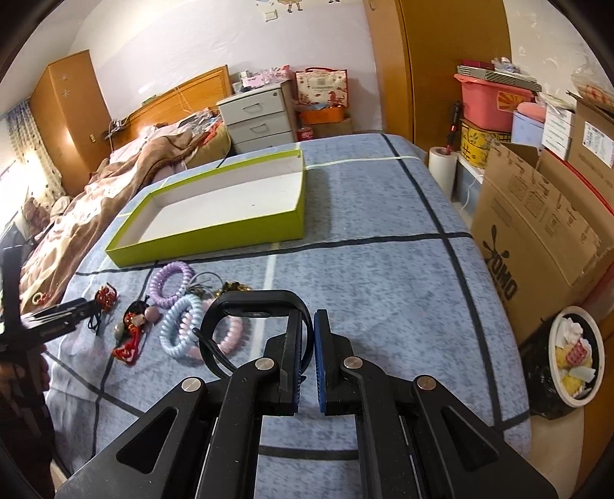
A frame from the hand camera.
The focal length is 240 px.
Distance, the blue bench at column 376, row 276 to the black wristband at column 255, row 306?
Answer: ~95 millimetres
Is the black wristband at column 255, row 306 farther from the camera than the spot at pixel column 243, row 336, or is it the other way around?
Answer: The spot at pixel column 243, row 336
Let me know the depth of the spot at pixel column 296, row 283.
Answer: ~186 millimetres
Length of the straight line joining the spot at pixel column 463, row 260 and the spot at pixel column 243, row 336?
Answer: ~182 millimetres
